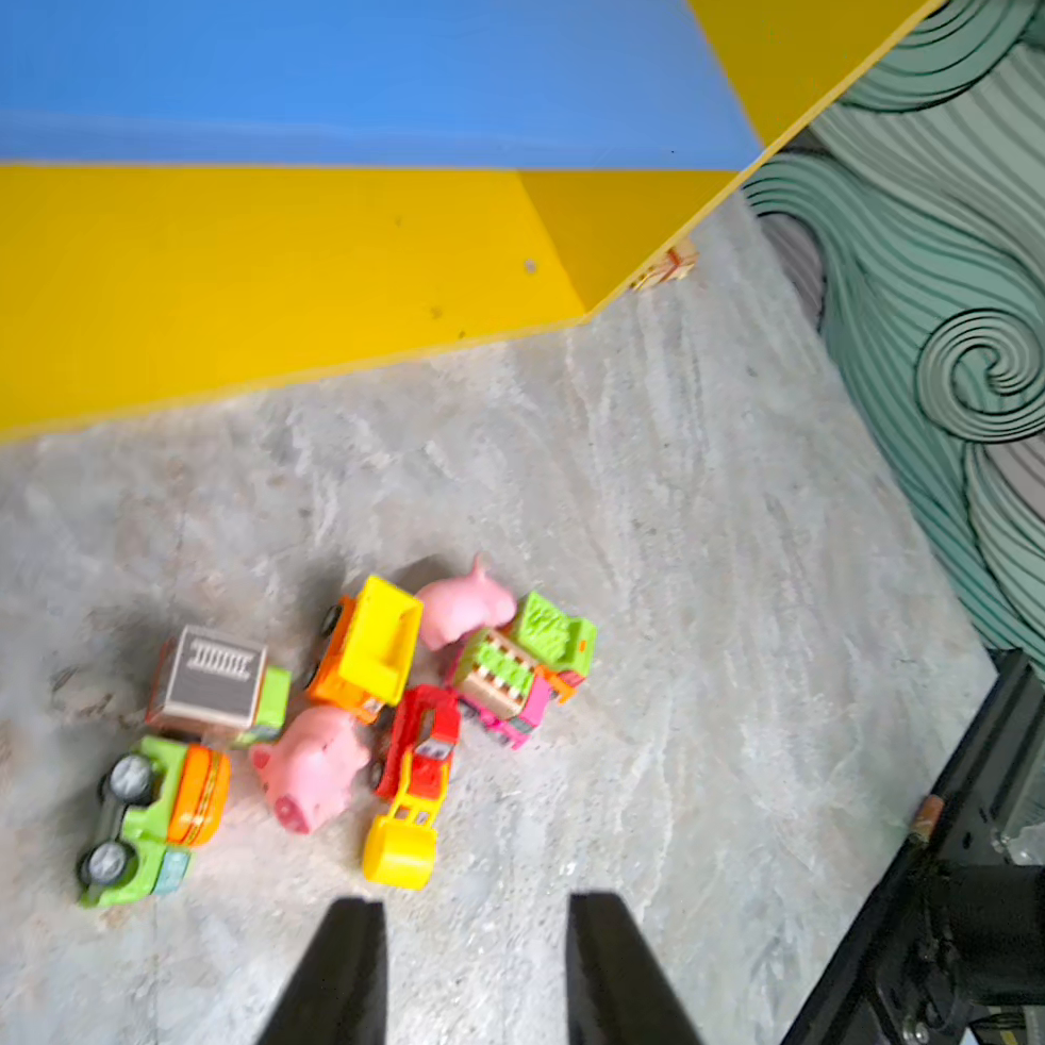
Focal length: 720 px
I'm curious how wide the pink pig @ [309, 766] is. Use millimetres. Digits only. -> 36
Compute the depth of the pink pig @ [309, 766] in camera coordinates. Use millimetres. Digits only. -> 242
